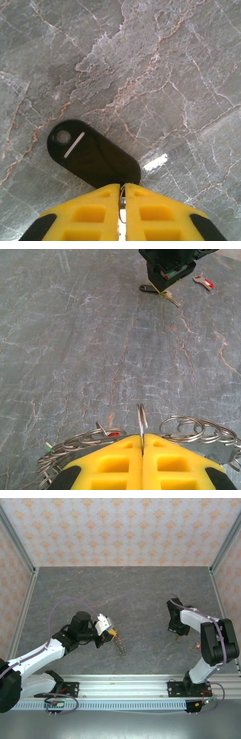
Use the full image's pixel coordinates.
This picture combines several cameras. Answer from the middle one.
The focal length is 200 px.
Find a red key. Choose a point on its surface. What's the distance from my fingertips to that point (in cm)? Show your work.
Where the fingertips would meet: at (142, 444), depth: about 9.4 cm
Red key: at (205, 283), depth: about 43.7 cm
Forward = object depth - fingertip depth = 43.7 - 9.4 = 34.3 cm
Right of the fingertips: about 14.4 cm
Down from the fingertips: about -22.8 cm
Straight-line distance = sqrt(forward^2 + right^2 + down^2) = sqrt(34.3^2 + 14.4^2 + (-22.8)^2) = 43.6 cm
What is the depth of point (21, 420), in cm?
22.6
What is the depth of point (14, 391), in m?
0.24
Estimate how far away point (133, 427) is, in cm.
23.8
